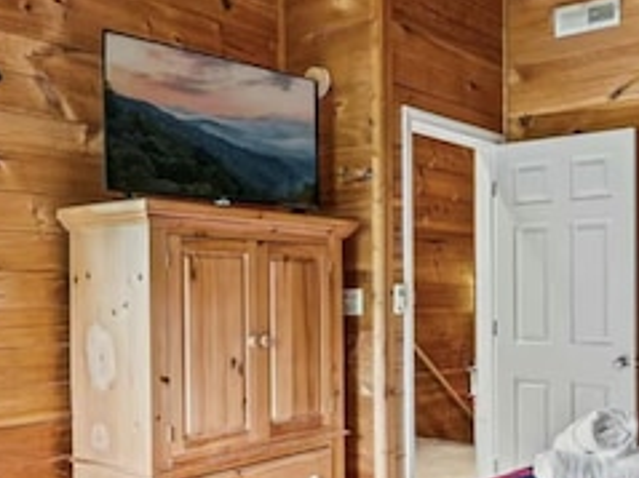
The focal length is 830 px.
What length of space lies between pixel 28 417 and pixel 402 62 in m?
2.10

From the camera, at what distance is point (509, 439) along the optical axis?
4095 mm

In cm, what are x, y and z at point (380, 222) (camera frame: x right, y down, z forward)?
(28, -6, 361)

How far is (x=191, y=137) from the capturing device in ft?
10.7

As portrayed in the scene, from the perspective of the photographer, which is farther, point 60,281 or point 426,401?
point 426,401

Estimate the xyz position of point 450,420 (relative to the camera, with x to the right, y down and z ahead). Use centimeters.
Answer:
(105, 145, 640)

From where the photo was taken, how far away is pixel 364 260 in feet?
12.0

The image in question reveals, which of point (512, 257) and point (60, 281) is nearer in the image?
point (60, 281)

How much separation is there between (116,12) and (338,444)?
1.94 metres

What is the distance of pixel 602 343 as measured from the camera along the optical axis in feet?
12.3

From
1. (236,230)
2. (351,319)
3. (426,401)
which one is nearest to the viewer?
(236,230)

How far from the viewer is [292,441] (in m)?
3.26

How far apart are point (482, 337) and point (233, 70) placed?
1.86 meters

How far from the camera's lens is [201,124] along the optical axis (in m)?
3.31

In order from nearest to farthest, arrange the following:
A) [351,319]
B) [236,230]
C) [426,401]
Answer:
1. [236,230]
2. [351,319]
3. [426,401]

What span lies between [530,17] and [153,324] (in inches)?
102

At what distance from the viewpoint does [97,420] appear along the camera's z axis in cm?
305

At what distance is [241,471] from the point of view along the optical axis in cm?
308

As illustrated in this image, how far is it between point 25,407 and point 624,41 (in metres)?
3.05

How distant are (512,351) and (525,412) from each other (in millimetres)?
318

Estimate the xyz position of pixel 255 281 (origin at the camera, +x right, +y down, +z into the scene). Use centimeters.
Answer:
(-22, 17, 317)

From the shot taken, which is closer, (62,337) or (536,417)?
(62,337)

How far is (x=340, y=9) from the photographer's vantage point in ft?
12.4
